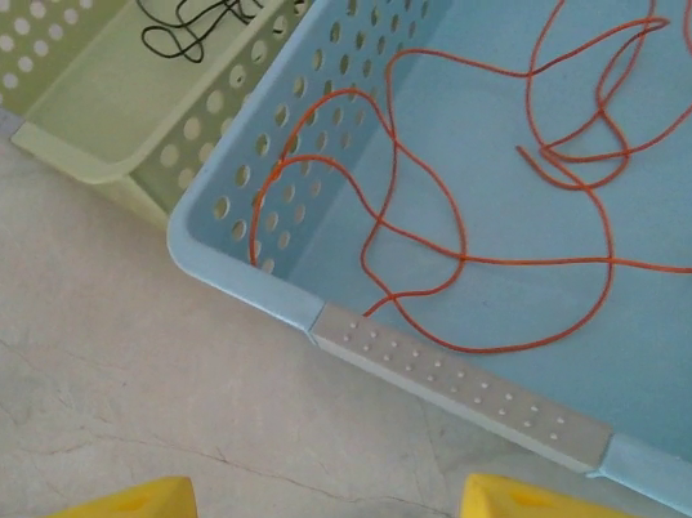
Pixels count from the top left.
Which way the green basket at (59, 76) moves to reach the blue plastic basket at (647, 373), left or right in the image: right.
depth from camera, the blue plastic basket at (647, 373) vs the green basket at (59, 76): closer
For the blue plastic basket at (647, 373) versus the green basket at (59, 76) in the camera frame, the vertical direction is down.
